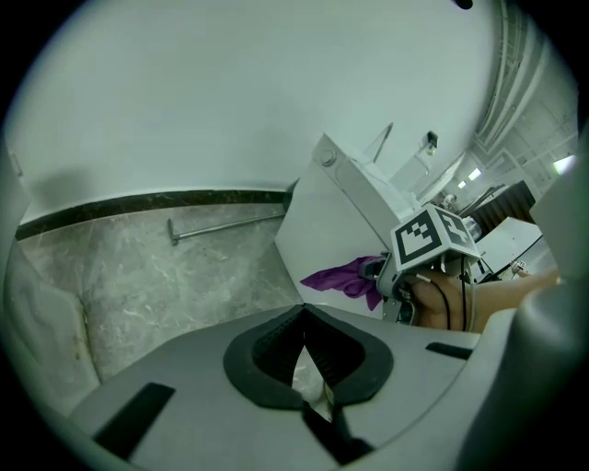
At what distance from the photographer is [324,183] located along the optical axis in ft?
1.22

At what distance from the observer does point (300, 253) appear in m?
0.53

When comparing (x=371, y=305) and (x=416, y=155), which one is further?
(x=416, y=155)

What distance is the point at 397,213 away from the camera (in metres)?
0.25

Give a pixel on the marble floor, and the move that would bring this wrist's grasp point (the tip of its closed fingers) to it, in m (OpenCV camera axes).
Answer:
(185, 277), offset (-0.412, 0.092, 0.291)

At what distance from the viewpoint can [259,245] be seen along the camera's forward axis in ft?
2.07

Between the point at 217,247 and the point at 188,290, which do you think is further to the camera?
the point at 217,247

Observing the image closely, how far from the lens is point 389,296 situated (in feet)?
0.50

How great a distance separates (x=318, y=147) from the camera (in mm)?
355

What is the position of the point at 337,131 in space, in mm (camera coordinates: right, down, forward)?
(186, -528, 589)

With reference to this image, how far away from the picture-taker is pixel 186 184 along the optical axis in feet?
1.52

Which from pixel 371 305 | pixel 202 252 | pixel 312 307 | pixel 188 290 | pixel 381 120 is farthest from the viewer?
pixel 381 120

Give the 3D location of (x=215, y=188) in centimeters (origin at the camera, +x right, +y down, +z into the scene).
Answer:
(-38.2, -21.9, 55.8)

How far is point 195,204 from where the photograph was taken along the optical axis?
563mm

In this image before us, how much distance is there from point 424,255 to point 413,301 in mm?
64

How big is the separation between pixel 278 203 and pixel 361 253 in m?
0.66

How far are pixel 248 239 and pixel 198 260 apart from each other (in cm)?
23.2

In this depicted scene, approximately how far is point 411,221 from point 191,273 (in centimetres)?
61.4
